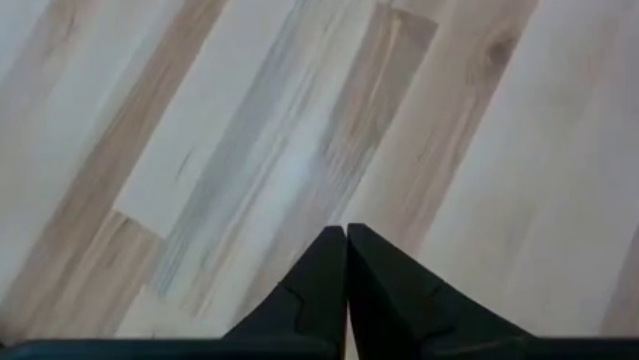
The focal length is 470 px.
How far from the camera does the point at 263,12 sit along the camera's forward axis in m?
0.298

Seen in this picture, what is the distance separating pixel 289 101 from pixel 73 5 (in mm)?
183

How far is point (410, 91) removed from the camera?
272 millimetres

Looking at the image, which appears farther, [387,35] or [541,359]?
[387,35]

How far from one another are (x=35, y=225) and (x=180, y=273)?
0.109 m

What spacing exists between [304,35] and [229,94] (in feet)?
0.192

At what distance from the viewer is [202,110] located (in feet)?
0.961

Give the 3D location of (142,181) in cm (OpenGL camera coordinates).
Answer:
(-11.1, -0.1, -29.1)

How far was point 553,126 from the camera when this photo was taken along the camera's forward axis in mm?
254

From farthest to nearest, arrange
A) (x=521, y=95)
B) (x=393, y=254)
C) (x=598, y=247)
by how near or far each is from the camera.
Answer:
(x=521, y=95) > (x=598, y=247) > (x=393, y=254)

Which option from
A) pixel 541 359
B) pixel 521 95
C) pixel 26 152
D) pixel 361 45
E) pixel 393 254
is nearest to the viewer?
pixel 541 359

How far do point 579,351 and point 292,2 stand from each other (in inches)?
11.45

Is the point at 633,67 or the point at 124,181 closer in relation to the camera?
the point at 633,67

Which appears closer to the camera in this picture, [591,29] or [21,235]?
[591,29]

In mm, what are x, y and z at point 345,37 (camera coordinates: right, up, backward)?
(15, 87, -285)

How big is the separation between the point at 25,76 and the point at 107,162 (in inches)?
3.89

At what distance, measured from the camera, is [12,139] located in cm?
31.5

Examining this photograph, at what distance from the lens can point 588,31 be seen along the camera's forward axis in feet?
0.853

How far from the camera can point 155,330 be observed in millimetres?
272

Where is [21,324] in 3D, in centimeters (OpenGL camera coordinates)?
(-18.7, -9.0, -28.8)

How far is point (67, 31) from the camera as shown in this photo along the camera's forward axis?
0.324 meters

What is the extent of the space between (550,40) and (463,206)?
105 millimetres

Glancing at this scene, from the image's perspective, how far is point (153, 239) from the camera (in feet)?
0.927
